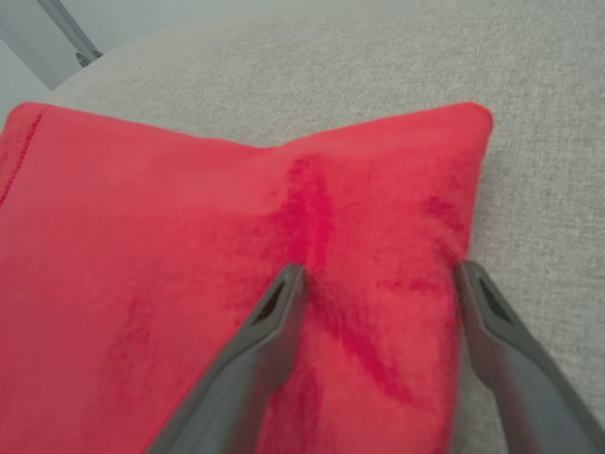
Operator: What distance separates pixel (31,51) from the camera? A rough figure will do. Tell me briefly.
Robot: Roughly 832 mm from the viewpoint.
Operator: Which one is less deep in the scene, pixel (136,13) or pixel (133,201)? Tell me briefly.
Robot: Pixel (133,201), I think.
Operator: Which of the two, pixel (28,183) or pixel (398,229), is further from the camera? Tell me briefly.
Robot: Pixel (28,183), I'd say.
Operator: If I drew a straight line from pixel (28,183) to pixel (136,13), how long would it be? A rough figure will do. Tell me briefly.
Robot: About 932 mm apart.
Operator: Estimate the distance from the camera to pixel (485,424). A rough figure will do. Tell me briefly.
Robot: 82 mm, roughly.
Operator: Now find how far pixel (31,51) is from pixel (398,229). A rough figure will do. Tell me briefly.
Robot: Somewhere around 981 mm.
Operator: distance camera pixel (265,342)
A rough figure will do. Tell me briefly.
Robot: The camera is 81 mm from pixel (265,342).
